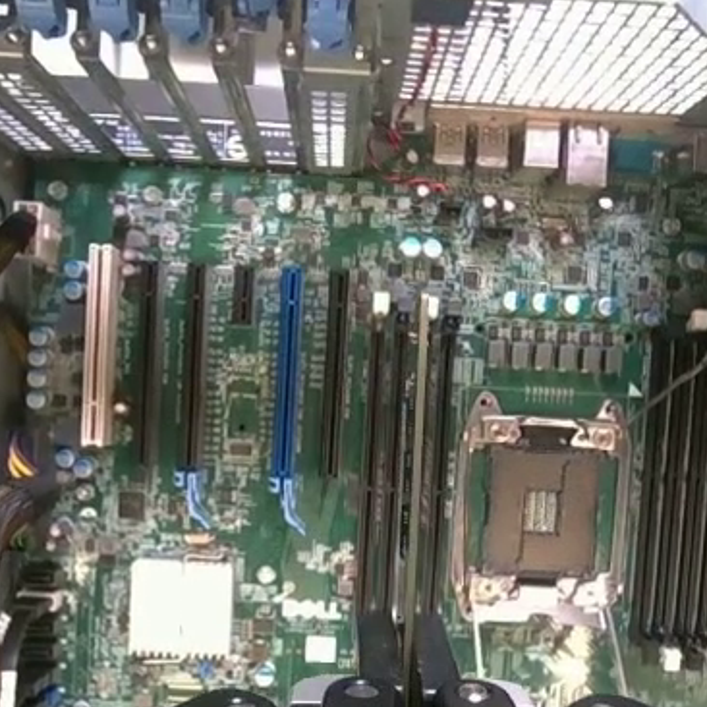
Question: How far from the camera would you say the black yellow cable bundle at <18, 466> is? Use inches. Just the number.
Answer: 11.8

